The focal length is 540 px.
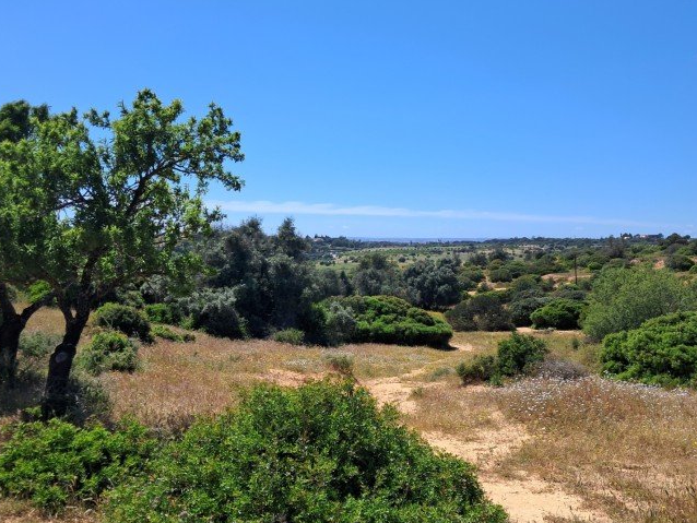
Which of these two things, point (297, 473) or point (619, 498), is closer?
point (297, 473)

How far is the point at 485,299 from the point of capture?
1554 inches

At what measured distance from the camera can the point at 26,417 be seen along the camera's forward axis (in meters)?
9.76

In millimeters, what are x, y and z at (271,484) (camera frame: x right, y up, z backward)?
(-637, -1851, -4677)

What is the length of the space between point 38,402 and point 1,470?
3935 millimetres

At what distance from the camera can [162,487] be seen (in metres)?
5.12

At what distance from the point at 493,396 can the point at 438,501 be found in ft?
26.7

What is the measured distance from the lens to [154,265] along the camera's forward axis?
9465mm

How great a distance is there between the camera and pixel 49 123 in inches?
390

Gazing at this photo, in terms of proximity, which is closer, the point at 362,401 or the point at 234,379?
the point at 362,401

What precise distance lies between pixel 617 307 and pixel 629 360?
6.33 meters

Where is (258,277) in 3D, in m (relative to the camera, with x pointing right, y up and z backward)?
(-5.00, -0.88, -30.55)

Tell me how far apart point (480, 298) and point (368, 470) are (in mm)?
35715

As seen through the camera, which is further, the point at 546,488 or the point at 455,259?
the point at 455,259

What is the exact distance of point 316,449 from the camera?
507cm

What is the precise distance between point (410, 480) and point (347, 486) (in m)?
0.57

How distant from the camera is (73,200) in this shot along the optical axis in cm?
997

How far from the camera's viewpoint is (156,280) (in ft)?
35.3

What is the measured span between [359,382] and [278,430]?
12448 millimetres

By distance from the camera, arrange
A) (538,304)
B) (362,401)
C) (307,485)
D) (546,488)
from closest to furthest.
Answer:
(307,485), (362,401), (546,488), (538,304)

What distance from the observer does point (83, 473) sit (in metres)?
6.47

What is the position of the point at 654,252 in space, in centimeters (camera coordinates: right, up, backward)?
(3873, 111, -6739)

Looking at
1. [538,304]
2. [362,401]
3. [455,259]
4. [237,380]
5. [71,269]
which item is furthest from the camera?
[455,259]
